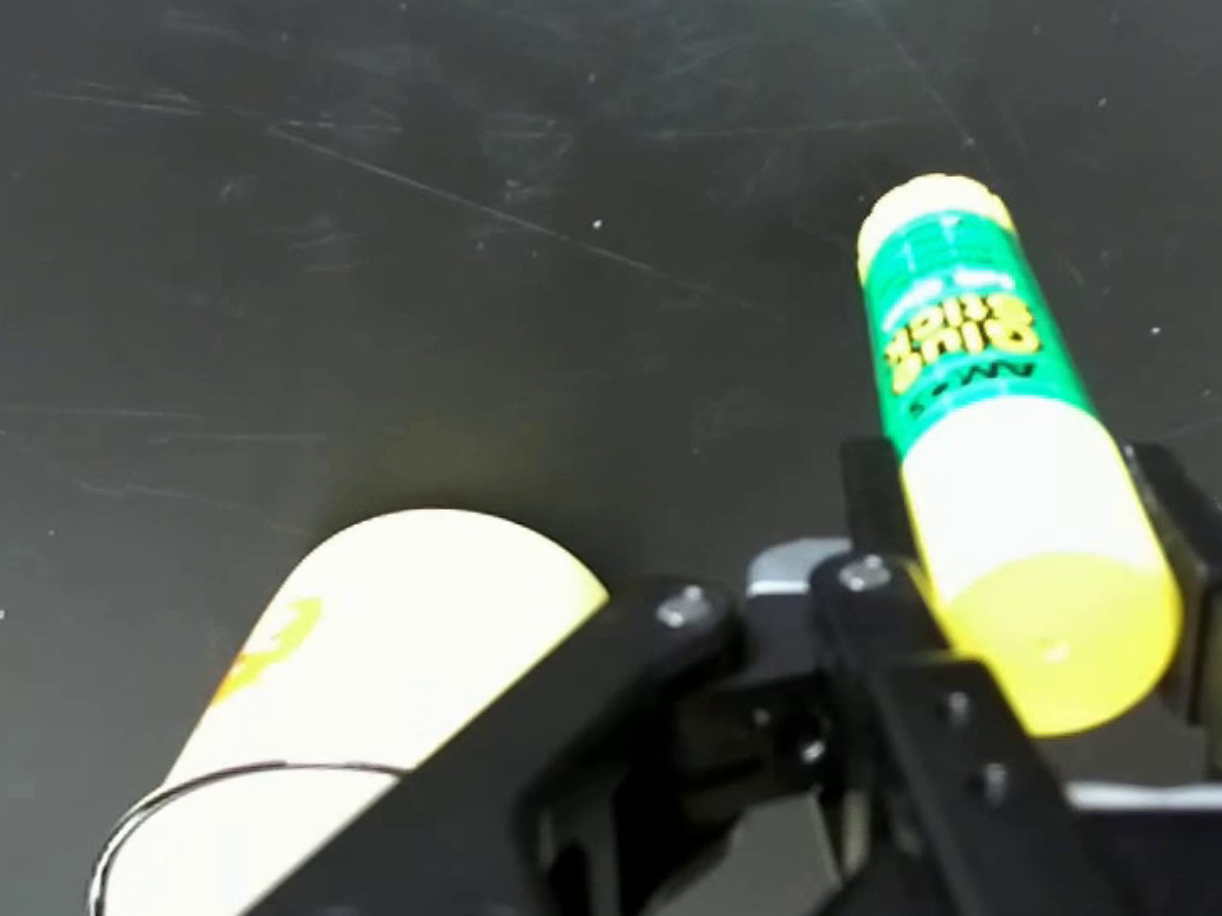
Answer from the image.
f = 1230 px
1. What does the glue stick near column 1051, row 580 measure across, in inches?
1.1 in.
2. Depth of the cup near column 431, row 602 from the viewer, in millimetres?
251 mm.
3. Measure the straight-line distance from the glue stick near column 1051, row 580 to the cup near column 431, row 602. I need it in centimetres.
15.5 cm.
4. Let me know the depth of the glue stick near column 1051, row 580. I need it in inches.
5.4 in.
